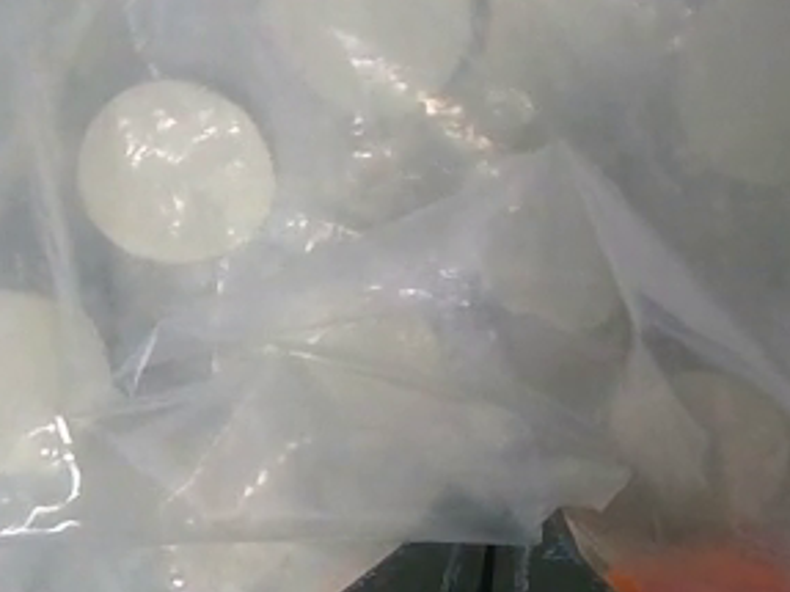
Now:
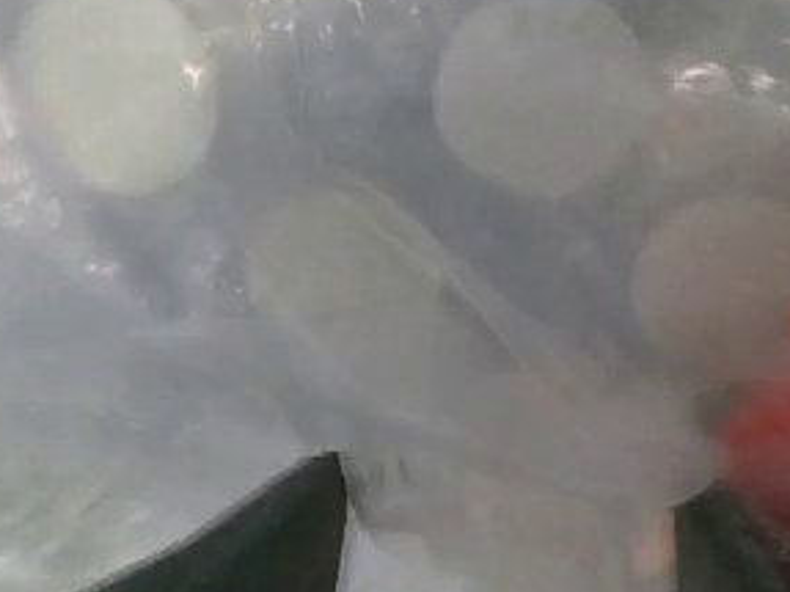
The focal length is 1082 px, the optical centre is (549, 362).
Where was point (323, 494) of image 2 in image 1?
on the gripper
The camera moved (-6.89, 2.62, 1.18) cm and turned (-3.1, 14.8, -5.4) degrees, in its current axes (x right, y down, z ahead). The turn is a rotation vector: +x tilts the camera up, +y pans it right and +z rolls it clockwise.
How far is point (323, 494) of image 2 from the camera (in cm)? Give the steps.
Same point in image 1: it moves with the camera, so can't triangulate
Estimated depth ≈ 13.9 cm
